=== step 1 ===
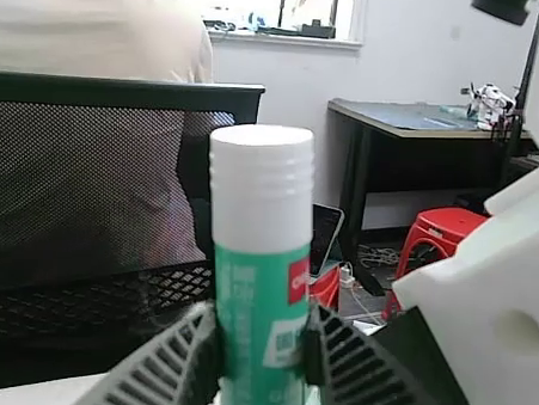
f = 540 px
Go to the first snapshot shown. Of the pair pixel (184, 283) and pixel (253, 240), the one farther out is pixel (184, 283).
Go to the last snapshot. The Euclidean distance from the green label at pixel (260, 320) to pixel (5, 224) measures 61.9 cm.
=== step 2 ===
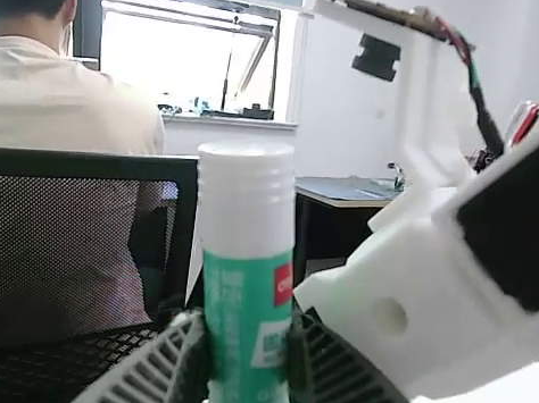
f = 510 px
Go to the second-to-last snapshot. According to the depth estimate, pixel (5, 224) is 64.8 cm from the camera.
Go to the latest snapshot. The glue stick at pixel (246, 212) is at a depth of 10.7 cm.
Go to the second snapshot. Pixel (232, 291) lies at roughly 11.1 cm from the camera.
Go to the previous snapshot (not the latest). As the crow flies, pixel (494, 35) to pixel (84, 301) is 237.2 cm.
